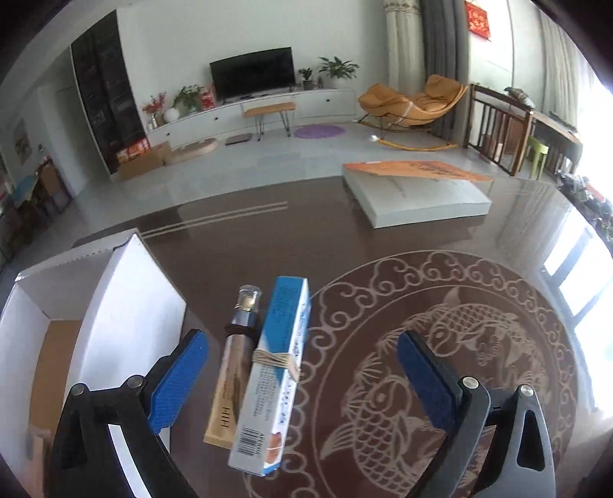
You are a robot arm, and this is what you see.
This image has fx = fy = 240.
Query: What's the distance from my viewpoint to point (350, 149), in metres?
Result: It's roughly 1.688 metres from the lens.
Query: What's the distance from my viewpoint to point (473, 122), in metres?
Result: It's roughly 1.455 metres from the lens.
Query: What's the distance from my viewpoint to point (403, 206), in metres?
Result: It's roughly 0.268 metres from the lens.
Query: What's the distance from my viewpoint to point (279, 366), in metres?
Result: It's roughly 0.140 metres from the lens.
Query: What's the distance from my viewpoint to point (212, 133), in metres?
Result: It's roughly 2.152 metres from the lens.
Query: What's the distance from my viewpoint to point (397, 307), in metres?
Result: It's roughly 0.207 metres from the lens.
